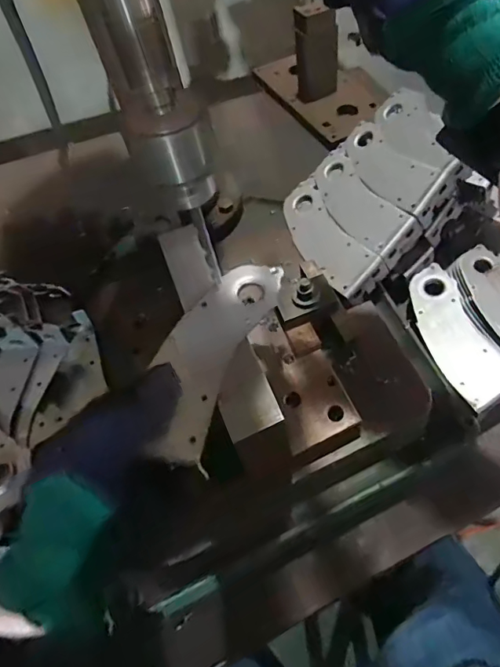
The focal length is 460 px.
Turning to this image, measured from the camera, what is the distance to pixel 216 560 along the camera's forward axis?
465 mm

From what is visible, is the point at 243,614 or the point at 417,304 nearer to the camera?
the point at 243,614

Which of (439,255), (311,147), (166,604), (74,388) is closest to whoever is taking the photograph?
(166,604)

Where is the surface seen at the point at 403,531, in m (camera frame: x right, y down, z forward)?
(0.152, 0.187, 0.466)

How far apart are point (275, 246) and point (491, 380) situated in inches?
11.52

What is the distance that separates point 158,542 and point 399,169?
0.467m

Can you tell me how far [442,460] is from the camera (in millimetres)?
461

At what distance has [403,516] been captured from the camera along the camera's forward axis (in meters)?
0.469

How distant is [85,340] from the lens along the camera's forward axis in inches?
21.15

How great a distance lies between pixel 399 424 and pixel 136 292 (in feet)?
1.065

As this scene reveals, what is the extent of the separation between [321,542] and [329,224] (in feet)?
1.121

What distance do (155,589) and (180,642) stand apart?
2.18 inches

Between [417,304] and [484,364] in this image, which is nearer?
[484,364]

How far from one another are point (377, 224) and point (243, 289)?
0.215m

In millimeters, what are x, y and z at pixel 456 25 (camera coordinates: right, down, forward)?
(104, -155, 202)

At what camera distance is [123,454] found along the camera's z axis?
13.55 inches

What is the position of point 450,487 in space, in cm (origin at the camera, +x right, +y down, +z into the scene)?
(19.7, 14.7, 45.8)

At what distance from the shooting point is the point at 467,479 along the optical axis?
17.86 inches

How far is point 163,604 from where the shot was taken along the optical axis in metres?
0.444

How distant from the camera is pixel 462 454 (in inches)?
17.89

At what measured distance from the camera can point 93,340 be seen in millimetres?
539

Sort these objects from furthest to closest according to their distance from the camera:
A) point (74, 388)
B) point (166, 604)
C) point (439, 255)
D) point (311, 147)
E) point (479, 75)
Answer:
point (311, 147) > point (439, 255) > point (74, 388) > point (166, 604) > point (479, 75)

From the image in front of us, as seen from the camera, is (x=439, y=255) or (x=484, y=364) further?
(x=439, y=255)
